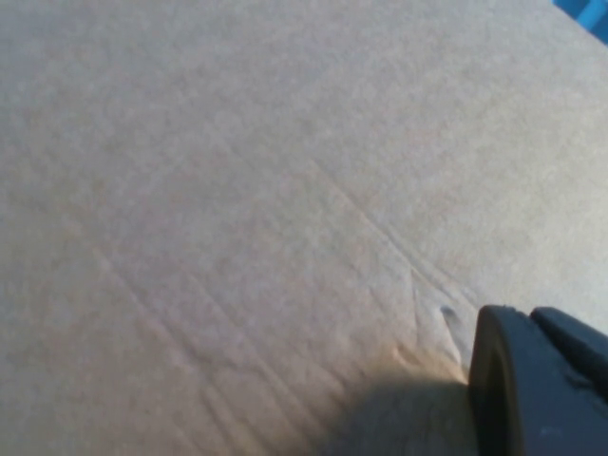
**Pixel (147,346) closer than 7 cm to the lens?**
nope

**Please report the distance between the lens and pixel (158,297). (Unit: centimetres) Leave out the unit.**
13.6

**I'd like to know which is nearer the camera: pixel (571,346) or pixel (184,299).**
pixel (571,346)

**depth of pixel (172,399)
(Unit: centimetres) Leave out the unit.**
12.4

**What distance separates pixel (176,305) from the camera, in centimetres? Leave out the unit.**
13.6

**From pixel (153,306), how far is pixel (571,346), in centimetres? Leave out the unit.**
8.8

**What distance separates pixel (176,305) from pixel (158,297), in centimetres? Leave out the unit.**
0.5

